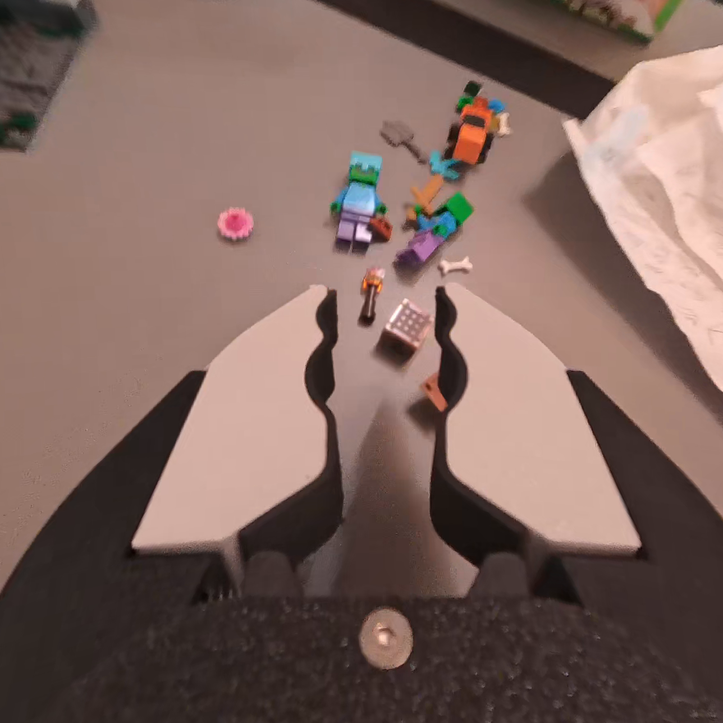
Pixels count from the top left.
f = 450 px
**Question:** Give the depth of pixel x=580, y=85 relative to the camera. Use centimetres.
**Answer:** 25.9 cm.

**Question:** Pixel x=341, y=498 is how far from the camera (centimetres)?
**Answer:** 8.2 cm.

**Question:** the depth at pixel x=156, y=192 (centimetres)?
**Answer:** 20.5 cm.

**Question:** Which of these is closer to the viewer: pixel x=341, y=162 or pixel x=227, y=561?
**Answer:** Pixel x=227, y=561.

